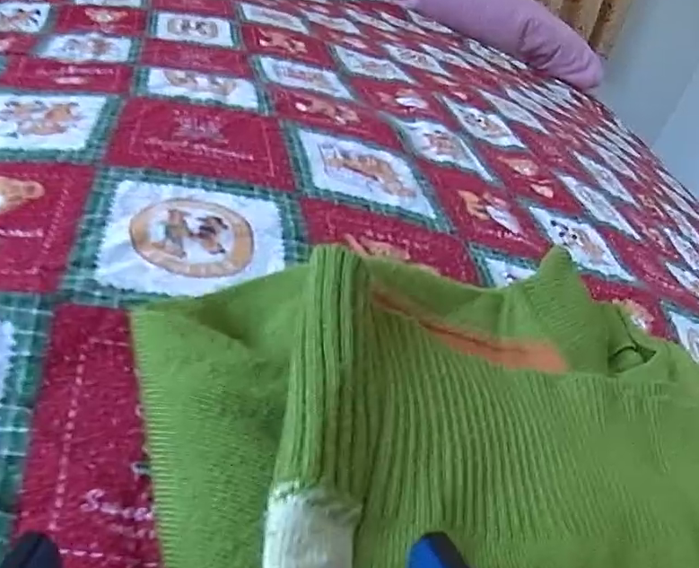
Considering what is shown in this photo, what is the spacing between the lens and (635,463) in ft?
0.65

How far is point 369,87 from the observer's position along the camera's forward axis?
50.4cm

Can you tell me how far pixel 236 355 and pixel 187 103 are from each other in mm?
224

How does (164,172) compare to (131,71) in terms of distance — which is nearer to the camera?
(164,172)

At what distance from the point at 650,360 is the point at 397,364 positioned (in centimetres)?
16.6

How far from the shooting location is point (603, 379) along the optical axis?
0.766 ft

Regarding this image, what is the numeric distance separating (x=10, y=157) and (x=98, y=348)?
13.3 centimetres

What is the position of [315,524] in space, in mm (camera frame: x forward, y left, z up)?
(112, 6, -52)

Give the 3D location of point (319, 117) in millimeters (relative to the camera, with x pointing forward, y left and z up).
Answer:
(367, 16, 115)

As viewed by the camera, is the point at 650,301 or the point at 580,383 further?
the point at 650,301

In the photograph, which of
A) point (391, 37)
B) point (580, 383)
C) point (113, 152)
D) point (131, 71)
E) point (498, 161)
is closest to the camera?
point (580, 383)

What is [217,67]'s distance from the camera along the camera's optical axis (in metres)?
0.42

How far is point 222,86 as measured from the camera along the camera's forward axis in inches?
14.14

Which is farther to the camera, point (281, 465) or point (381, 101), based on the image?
point (381, 101)

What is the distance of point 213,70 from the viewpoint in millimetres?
411

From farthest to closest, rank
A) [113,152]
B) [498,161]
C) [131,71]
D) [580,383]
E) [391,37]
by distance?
1. [391,37]
2. [498,161]
3. [131,71]
4. [113,152]
5. [580,383]

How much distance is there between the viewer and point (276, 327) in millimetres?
172

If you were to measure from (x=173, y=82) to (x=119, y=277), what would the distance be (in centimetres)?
21.2

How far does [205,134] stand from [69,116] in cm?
7.7

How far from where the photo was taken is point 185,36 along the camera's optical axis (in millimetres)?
467

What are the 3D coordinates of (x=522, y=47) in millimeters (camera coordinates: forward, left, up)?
(1100, -400, 531)

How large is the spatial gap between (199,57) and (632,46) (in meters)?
1.93

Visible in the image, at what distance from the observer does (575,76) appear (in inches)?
46.00
